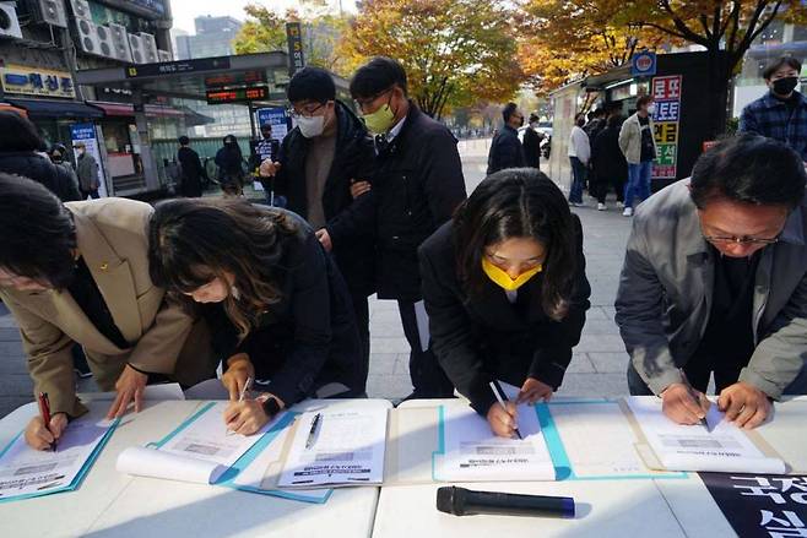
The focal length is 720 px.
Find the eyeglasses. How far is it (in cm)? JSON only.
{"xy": [738, 240], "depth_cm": 145.5}
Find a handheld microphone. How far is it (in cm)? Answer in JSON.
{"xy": [502, 504], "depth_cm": 123.6}
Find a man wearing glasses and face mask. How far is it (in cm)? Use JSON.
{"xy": [407, 201], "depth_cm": 235.0}
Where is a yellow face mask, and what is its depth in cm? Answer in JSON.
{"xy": [507, 278], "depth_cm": 153.7}
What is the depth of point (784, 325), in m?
1.628
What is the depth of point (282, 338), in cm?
180.7
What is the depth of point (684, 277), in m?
1.631
